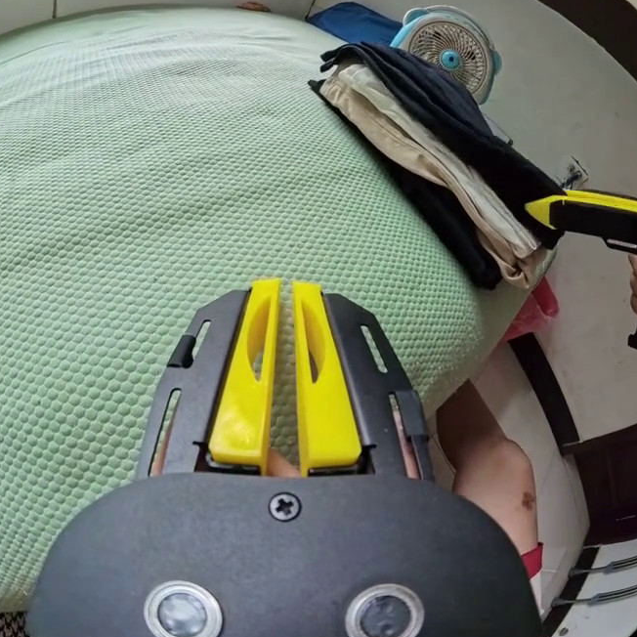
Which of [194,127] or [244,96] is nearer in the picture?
[194,127]

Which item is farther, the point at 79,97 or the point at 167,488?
the point at 79,97

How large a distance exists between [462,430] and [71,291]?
23.50 inches

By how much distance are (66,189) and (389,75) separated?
317 mm

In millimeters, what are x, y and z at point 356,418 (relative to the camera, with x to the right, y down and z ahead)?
(11, 28, 75)

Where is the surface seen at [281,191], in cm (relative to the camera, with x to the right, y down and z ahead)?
(-2.9, -10.6, 21.0)

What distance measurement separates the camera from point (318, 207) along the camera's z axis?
216mm

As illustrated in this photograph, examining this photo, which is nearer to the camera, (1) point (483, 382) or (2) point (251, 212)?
(2) point (251, 212)

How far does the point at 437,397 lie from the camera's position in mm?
225

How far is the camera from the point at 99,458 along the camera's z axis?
99mm

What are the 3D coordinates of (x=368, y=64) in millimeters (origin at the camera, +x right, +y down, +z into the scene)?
(62, -266, 212)

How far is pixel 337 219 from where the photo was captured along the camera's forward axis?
0.714ft

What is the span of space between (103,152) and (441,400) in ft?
1.230

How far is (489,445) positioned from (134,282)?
1.799ft

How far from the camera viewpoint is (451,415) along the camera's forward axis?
1.678ft

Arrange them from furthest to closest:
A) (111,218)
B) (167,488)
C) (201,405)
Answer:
(111,218), (201,405), (167,488)

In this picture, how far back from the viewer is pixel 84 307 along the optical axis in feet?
0.395

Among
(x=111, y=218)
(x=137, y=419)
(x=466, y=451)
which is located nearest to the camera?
(x=137, y=419)

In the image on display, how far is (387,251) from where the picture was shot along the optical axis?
220mm

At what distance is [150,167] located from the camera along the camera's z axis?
173mm

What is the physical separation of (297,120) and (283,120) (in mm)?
17

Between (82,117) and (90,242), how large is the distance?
0.592 feet

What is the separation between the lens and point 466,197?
0.205 m
